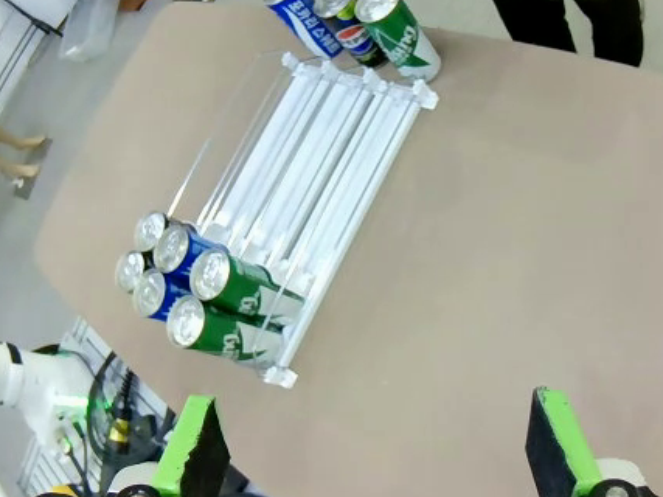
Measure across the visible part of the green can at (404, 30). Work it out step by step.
Real span: about 4.8 cm
Opposite edges: (382, 47), (417, 21)
Span in the image = sqrt((417 - 382)^2 + (47 - 21)^2) = 44 px
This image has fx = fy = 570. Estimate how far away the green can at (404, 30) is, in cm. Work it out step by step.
Depth = focal length * real span / span in the image = 570 * 4.8 / 44 = 62.2 cm
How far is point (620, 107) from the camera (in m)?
0.553
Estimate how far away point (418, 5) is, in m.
1.936
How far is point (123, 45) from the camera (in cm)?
283.2
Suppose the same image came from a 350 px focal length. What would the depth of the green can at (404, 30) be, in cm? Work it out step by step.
Depth = focal length * real span / span in the image = 350 * 4.8 / 44 = 38.2 cm
